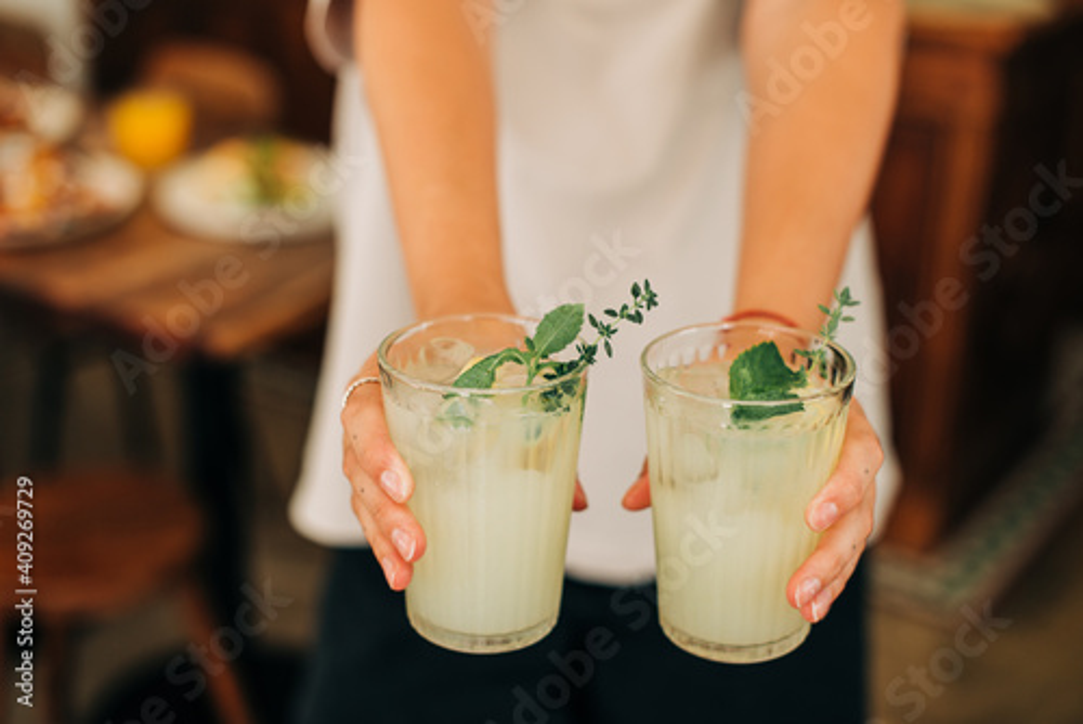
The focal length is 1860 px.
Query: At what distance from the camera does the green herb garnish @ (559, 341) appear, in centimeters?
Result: It's 82.2 centimeters away.
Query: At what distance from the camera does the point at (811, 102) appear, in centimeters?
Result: It's 106.5 centimeters away.
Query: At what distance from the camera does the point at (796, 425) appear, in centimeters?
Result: It's 85.1 centimeters away.
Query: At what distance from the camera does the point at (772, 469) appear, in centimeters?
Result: It's 86.4 centimeters away.
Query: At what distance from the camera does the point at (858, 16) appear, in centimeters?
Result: It's 108.8 centimeters away.
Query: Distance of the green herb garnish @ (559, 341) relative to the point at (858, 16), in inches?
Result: Somewhere around 14.7 inches.
